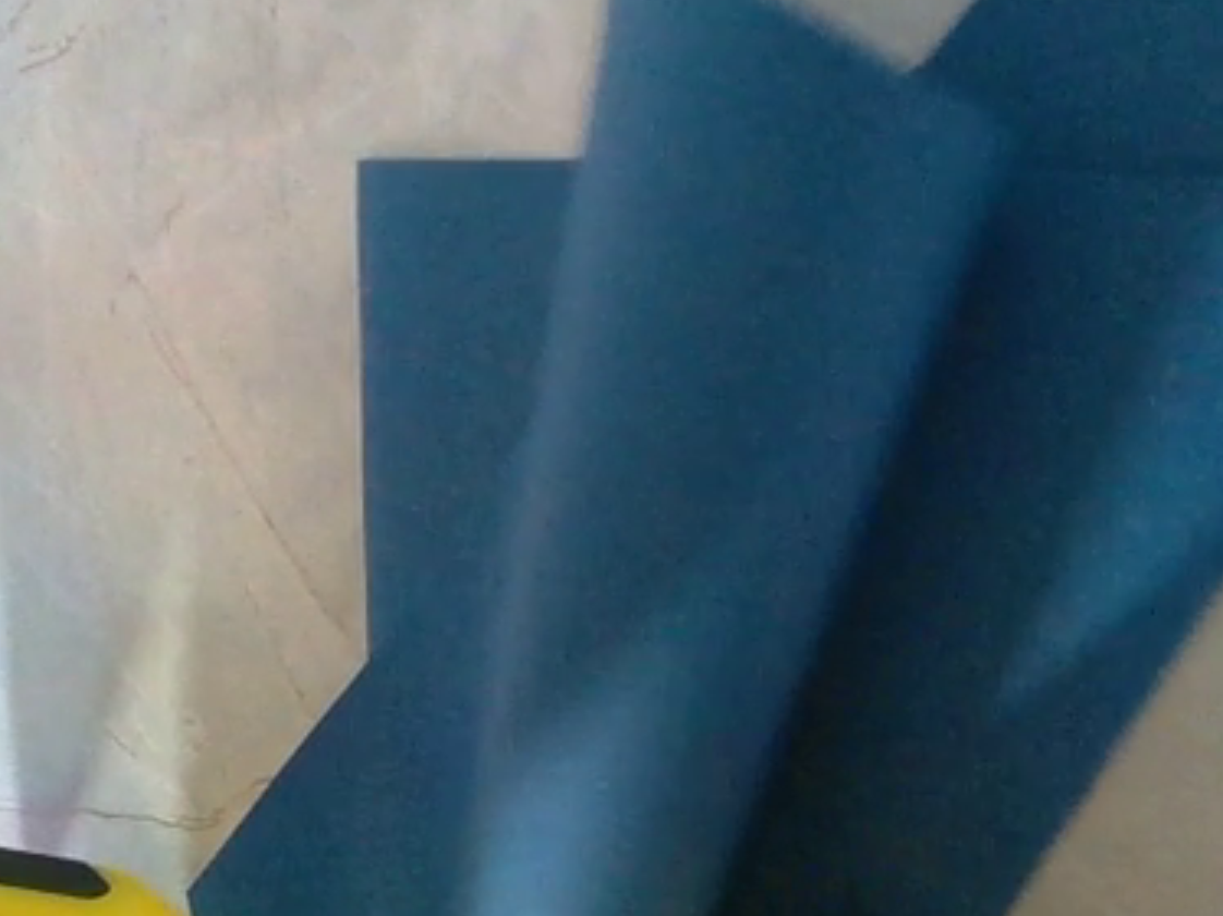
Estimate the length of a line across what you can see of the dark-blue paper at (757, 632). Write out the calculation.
Real size ~ 6.2 cm
Edges: (363, 373), (1056, 829)
Size in pixels = sqrt((1056 - 363)**2 + (829 - 373)**2) = 830 px
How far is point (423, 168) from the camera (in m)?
0.10
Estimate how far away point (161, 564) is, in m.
0.14
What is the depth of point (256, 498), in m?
0.12
